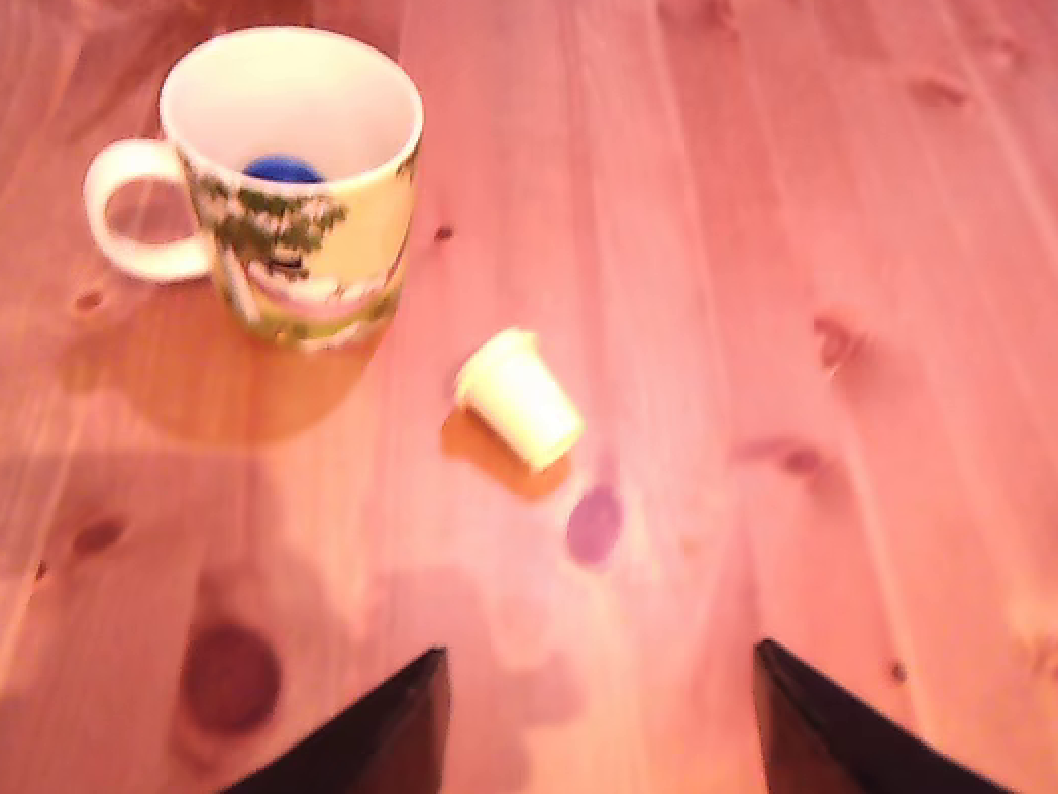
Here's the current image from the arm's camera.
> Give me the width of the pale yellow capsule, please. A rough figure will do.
3 centimetres.
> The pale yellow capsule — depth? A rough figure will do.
32 centimetres.
